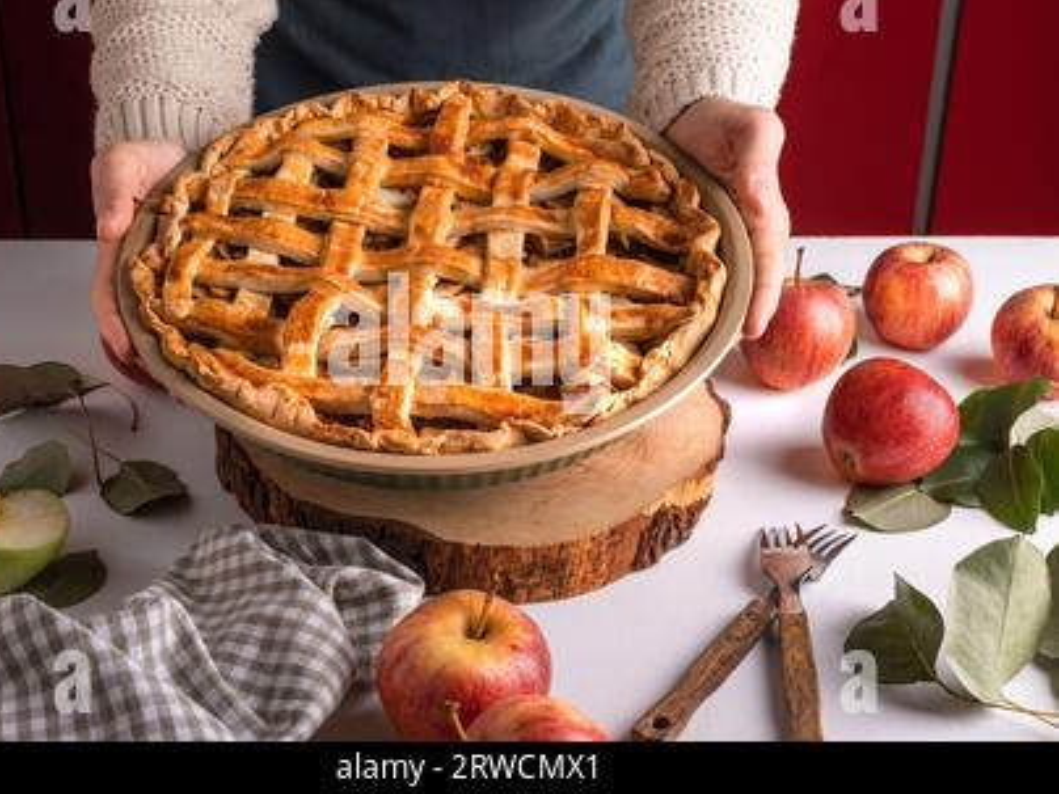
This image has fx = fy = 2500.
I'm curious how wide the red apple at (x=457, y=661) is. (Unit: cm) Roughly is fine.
Close to 7 centimeters.
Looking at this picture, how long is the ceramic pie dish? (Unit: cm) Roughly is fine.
Somewhere around 29 centimeters.
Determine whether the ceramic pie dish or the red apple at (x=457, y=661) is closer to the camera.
The red apple, by the look of it.
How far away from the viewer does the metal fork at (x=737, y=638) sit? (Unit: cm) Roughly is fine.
Approximately 107 centimeters.
